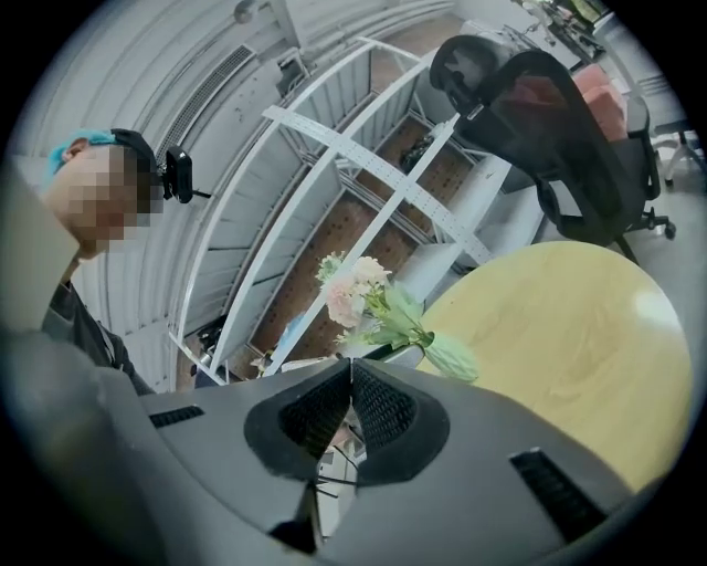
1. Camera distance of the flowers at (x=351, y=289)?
The camera is 0.228 m from the flowers at (x=351, y=289).
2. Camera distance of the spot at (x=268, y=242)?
The camera is 0.830 m from the spot at (x=268, y=242).
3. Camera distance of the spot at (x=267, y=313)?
The camera is 1.601 m from the spot at (x=267, y=313).
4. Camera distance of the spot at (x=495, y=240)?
The camera is 1.087 m from the spot at (x=495, y=240).
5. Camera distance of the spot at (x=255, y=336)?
The camera is 1.640 m from the spot at (x=255, y=336).
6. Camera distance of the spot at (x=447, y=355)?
The camera is 0.214 m from the spot at (x=447, y=355).
